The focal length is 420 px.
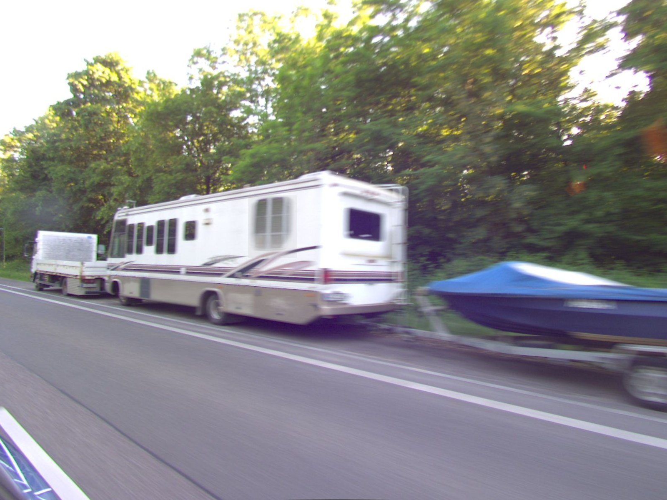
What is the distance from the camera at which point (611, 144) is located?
13.1 m

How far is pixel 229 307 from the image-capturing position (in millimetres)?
9325

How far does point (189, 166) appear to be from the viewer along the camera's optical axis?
25.1m

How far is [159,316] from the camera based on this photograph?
37.6 ft

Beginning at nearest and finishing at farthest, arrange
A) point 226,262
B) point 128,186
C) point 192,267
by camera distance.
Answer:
point 226,262 → point 192,267 → point 128,186

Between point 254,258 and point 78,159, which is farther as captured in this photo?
point 78,159

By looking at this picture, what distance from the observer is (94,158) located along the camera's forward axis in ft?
124

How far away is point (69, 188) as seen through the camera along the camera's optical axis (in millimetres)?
34176

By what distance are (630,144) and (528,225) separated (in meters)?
4.24

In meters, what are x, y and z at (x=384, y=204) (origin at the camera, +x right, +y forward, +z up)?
(1.11, 8.96, 0.95)

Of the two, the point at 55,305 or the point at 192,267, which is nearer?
the point at 192,267

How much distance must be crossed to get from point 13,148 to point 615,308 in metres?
51.6

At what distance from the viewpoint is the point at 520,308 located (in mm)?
5543

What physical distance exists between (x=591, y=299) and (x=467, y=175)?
9.33 meters

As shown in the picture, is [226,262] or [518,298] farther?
[226,262]

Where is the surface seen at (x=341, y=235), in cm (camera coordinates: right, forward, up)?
(16, 785, 27)

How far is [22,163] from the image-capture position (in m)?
39.3

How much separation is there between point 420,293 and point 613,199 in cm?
898

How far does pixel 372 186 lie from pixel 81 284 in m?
13.0

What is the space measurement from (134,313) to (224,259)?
4629 mm

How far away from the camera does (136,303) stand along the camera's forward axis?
1360 cm

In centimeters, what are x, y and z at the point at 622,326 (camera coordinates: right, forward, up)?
(330, 472, -85)

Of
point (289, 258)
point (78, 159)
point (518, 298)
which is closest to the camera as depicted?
point (518, 298)
